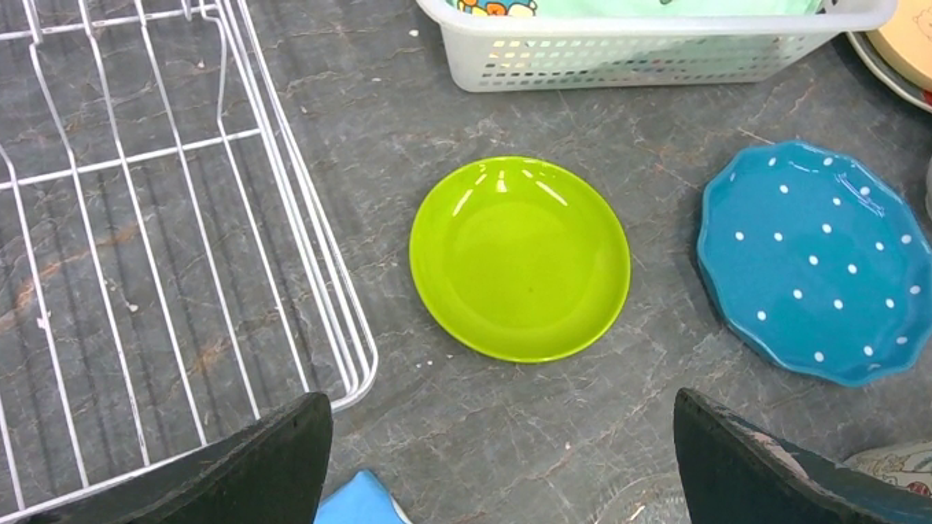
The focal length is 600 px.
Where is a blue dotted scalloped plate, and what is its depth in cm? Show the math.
Pixel: (820, 270)
Edges: (717, 177), (918, 353)
Size in the image = √((918 − 717)² + (353 − 177)²) = 267 px
Real size ≈ 19.3 cm
Distance = focal length × real size ÷ size in the image = 600 × 19.3 ÷ 267 = 43.4 cm
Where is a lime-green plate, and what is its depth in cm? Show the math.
Pixel: (520, 259)
Edges: (411, 259), (629, 259)
Size in the image = 629 − 411 = 218 px
Real size ≈ 15.0 cm
Distance = focal length × real size ÷ size in the image = 600 × 15.0 ÷ 218 = 41.3 cm
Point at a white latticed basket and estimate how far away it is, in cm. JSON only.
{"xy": [512, 54], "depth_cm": 39.1}
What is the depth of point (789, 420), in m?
0.415
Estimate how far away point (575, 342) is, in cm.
38.8
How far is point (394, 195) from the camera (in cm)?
41.5
